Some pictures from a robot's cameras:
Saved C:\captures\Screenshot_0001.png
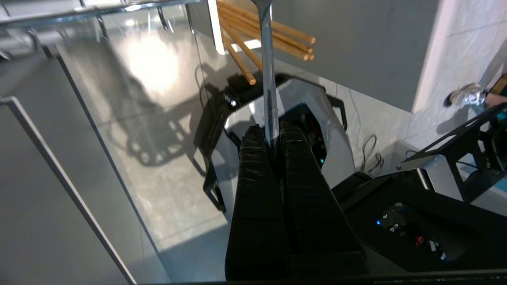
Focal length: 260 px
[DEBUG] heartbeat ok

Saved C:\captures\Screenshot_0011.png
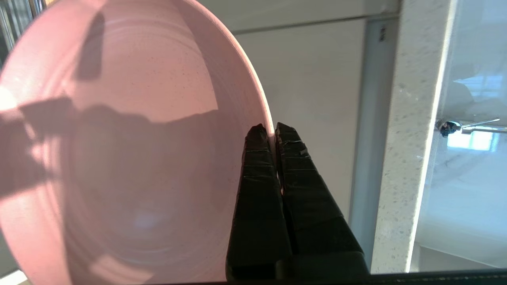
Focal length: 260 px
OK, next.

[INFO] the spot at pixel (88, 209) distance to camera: 188mm
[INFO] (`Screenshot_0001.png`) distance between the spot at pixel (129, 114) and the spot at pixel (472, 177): 937mm
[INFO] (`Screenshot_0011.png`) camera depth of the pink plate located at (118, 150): 185mm
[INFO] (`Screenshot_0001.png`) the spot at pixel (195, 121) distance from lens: 955mm
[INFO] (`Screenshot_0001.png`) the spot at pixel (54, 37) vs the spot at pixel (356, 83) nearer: The spot at pixel (356, 83)
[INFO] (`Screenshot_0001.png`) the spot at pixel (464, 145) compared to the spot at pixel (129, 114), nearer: The spot at pixel (464, 145)
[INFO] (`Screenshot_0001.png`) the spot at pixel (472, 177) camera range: 535mm
